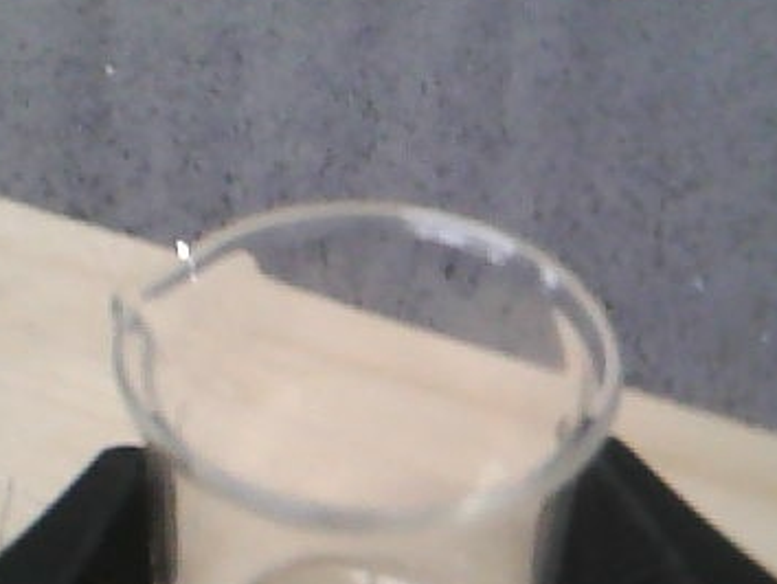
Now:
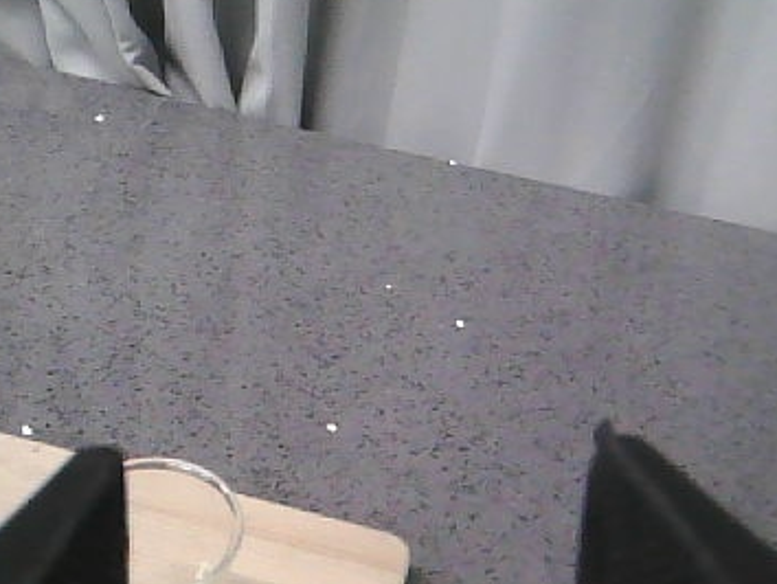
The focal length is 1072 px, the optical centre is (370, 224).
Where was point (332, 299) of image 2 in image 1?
[673, 112]
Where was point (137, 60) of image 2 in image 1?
out of view
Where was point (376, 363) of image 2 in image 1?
[762, 196]
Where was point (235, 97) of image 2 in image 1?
out of view
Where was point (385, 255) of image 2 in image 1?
[751, 63]
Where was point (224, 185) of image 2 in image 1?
out of view
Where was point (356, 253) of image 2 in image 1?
[704, 59]
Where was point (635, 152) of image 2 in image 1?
out of view
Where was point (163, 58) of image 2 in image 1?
out of view
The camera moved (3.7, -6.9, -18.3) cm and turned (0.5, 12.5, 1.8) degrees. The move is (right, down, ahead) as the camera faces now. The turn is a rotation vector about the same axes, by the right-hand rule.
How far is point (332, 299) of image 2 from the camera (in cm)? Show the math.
Match in image 1: (673, 112)
Lens distortion: small
Without the rotation = (673, 112) rotated by (-0.5, -12.5, -1.8) degrees = (428, 120)
Disparity in y = 120 - 299 = -179 px
Pixels from centre = 120 - 224 = -104 px
Depth = (focal length * move down - pixels from centre * move ahead) / disparity = (1072 * (-6.9) - (-104) * (-18.3)) / (-179) = (-7396.8 - 1903.2) / (-179) = -9300 / (-179) = 52.0 cm
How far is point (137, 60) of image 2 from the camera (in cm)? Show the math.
Match in image 1: out of view, so can't triangulate
Depth by eye ≈ 67.5 cm
